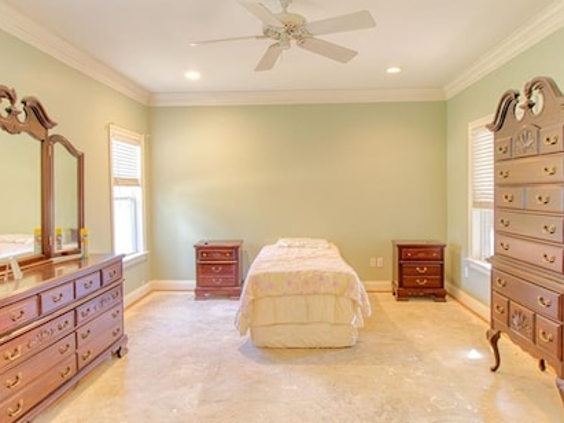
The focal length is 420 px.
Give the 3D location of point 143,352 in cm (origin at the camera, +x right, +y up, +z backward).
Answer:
(-119, -120, -355)

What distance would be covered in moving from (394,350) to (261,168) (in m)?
3.01

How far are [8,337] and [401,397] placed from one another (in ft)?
7.70

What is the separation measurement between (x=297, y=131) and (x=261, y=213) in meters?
1.20

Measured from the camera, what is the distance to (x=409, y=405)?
2.65 m

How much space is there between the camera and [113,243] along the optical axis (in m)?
4.62

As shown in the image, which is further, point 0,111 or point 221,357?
point 221,357

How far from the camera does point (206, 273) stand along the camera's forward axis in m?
5.33

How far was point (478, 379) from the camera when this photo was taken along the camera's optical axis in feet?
9.93

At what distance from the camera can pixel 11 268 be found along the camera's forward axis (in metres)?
2.64

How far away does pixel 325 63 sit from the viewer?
4337mm

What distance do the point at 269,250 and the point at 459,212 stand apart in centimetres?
237

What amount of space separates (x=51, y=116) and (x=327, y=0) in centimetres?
240

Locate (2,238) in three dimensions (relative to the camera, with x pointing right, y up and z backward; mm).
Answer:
(-1804, -173, -2662)

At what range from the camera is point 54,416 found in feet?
8.19

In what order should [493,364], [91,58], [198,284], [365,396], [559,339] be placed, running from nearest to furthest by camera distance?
[559,339]
[365,396]
[493,364]
[91,58]
[198,284]

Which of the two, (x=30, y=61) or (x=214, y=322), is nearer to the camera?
(x=30, y=61)

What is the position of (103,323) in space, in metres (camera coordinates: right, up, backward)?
(-1.36, -0.85, -3.15)

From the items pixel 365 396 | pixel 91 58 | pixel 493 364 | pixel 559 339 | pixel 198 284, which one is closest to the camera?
pixel 559 339

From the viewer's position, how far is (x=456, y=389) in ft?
9.41

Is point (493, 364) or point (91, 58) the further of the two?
point (91, 58)

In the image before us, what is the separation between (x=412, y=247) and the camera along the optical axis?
16.9 ft

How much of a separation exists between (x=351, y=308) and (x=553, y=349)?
60.8 inches
